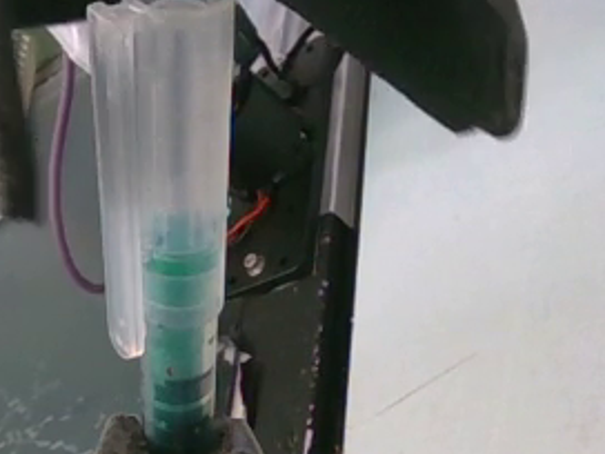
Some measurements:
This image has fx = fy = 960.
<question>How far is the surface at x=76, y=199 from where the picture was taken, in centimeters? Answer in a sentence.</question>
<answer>The distance between the camera and the surface at x=76, y=199 comes out to 81 cm.</answer>
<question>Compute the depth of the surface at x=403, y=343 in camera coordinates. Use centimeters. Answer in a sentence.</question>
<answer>The distance from the camera to the surface at x=403, y=343 is 49 cm.</answer>
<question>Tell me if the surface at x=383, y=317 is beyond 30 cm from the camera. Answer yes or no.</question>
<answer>Yes</answer>
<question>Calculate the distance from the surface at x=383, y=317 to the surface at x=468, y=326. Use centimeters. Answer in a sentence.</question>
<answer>The straight-line distance between the surface at x=383, y=317 and the surface at x=468, y=326 is 5 cm.</answer>
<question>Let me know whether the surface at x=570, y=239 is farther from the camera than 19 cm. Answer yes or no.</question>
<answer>Yes</answer>
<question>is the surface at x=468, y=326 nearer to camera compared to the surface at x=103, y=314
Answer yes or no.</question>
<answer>Yes</answer>
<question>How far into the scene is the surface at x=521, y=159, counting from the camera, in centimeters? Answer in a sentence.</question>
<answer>As far as I can tell, the surface at x=521, y=159 is 51 cm from the camera.</answer>
